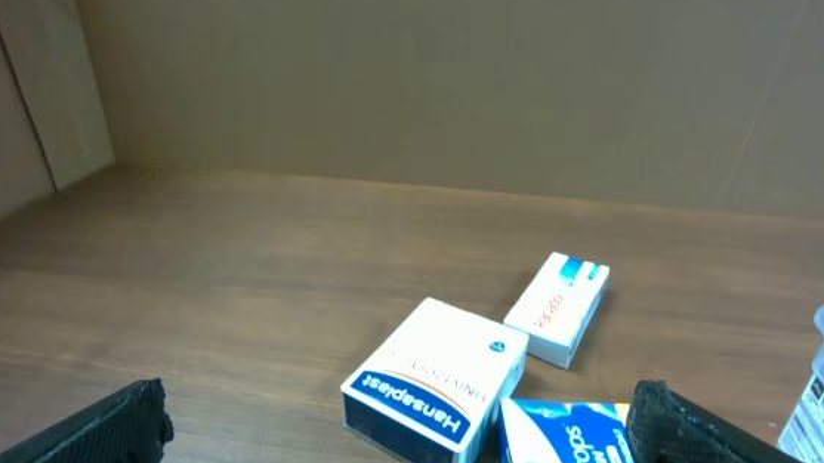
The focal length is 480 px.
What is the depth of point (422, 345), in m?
0.311
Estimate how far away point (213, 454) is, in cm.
27.9
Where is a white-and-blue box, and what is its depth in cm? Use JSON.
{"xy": [437, 382], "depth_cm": 28.3}
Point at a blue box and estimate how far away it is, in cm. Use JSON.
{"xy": [570, 448], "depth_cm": 25.4}
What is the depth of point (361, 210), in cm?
56.4
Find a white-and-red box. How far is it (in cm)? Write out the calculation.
Pixel: (558, 308)
Endpoints: (525, 289), (590, 320)
Apparent size = √((590 - 525)² + (320 - 289)²) = 72 px
Real size ≈ 5.4 cm
Distance from the camera = focal length × real size / apparent size = 480 × 5.4 / 72 = 36.0 cm
